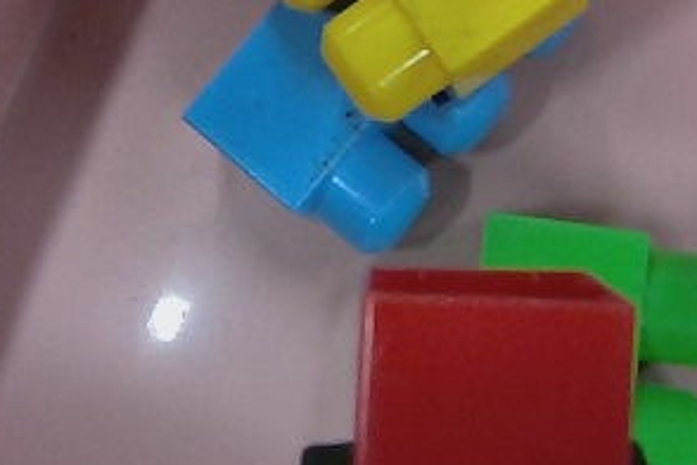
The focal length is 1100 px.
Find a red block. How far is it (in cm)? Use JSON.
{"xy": [491, 459], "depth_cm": 13.1}
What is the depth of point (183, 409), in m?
0.291
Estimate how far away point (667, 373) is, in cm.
27.5
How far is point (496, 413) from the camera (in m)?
0.131
